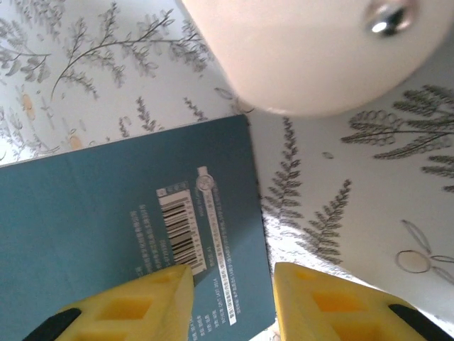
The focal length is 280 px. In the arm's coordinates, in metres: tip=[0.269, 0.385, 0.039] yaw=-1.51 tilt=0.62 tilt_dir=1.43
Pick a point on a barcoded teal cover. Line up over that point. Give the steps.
Barcoded teal cover: at (106, 234)
Where the gripper would land: (252, 255)
Offset right in the picture ≈ -0.022 m
Offset up in the picture ≈ 0.023 m
Picture right, in the arm's axes = (cos(yaw), sin(yaw)) = (cos(-1.51), sin(-1.51)) = (0.061, -0.998)
Picture up, in the arm's axes = (-sin(yaw), cos(yaw)) = (0.998, 0.061)
Move = offset right × picture right + offset up × picture up = -0.022 × (0.061, -0.998) + 0.023 × (0.998, 0.061) = (0.022, 0.023) m
New position = tip + move = (0.269, 0.385) + (0.022, 0.023) = (0.291, 0.408) m
Length of the move = √(0.022² + 0.023²) = 0.032 m
Lined up already (within 0.02 m)? 0.032 ≥ 0.02, so no
